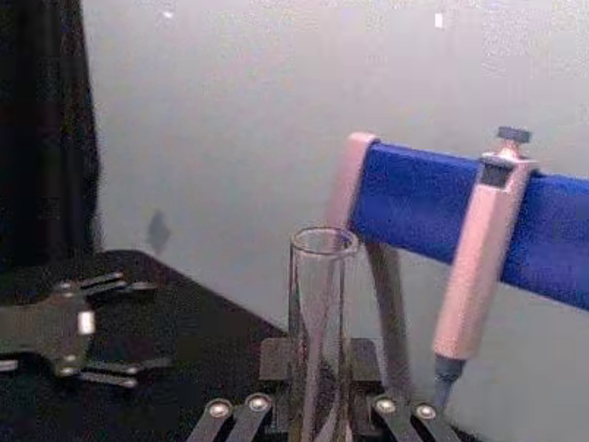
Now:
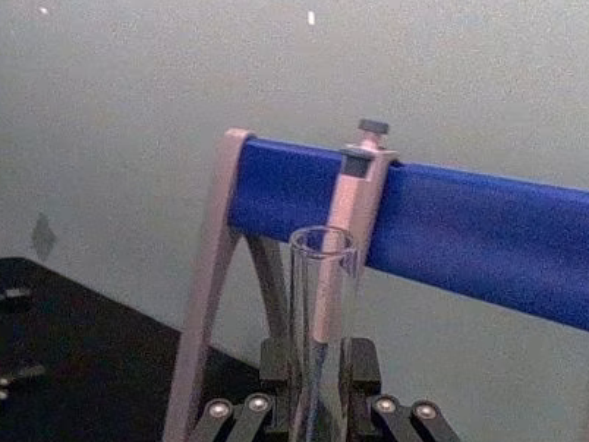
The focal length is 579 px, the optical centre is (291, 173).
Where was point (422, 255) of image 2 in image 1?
[564, 272]
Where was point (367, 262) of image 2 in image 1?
[502, 277]
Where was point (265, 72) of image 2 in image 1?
[387, 76]
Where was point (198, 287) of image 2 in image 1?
hidden
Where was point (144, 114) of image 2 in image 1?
[261, 117]
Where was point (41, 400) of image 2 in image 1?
[161, 389]
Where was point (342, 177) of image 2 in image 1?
[478, 187]
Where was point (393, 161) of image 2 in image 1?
[534, 171]
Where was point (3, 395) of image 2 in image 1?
[131, 384]
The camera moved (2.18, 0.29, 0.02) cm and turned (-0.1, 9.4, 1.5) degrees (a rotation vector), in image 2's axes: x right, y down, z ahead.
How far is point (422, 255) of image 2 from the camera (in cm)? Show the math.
Same point in image 1: (564, 272)
Lens distortion: small
Corrected for the turn = (564, 272) rotated by (0.1, -9.4, -1.5) degrees = (458, 259)
Parallax in x = 458 - 422 = 36 px
Pixels from centre = 458 - 291 = 167 px
Depth = (focal length * move right - pixels from centre * move ahead) / parallax = (579 * 2.18 - 167 * 0.02) / 36 = (1262.22 - 3.34) / 36 = 1258.88 / 36 = 35.0 cm
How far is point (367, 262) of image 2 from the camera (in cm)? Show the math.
Same point in image 1: (502, 277)
Lens distortion: small
Corrected for the turn = (502, 277) rotated by (0.1, -9.4, -1.5) degrees = (402, 267)
Parallax in x = 402 - 367 = 35 px
Pixels from centre = 402 - 291 = 111 px
Depth = (focal length * move right - pixels from centre * move ahead) / parallax = (579 * 2.18 - 111 * 0.02) / 35 = (1262.22 - 2.22) / 35 = 1260 / 35 = 36.0 cm
